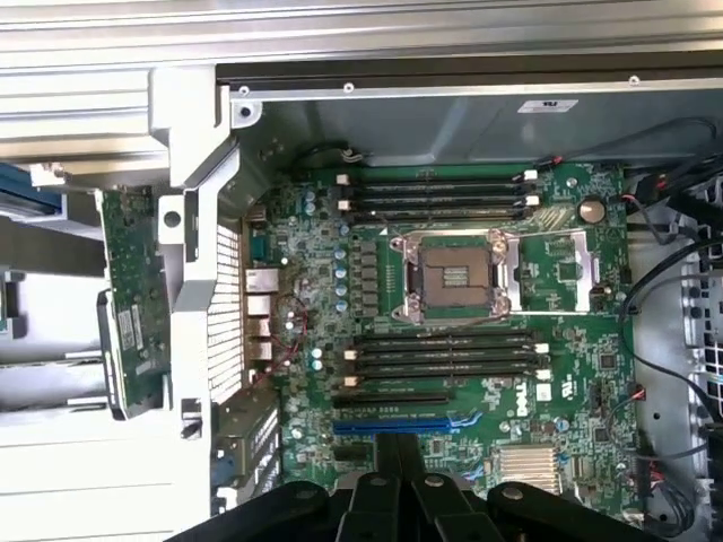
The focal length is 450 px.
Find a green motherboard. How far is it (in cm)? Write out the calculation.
Location: (410, 326)
Endpoints: (300, 348), (617, 337)
Apparent size = sqrt((617 - 300)^2 + (348 - 337)^2) = 317 px
True size: about 25.6 cm
Depth = focal length * true size / apparent size = 450 * 25.6 / 317 = 36.3 cm
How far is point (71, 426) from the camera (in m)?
0.375
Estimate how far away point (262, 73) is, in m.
0.211
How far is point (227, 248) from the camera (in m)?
0.297
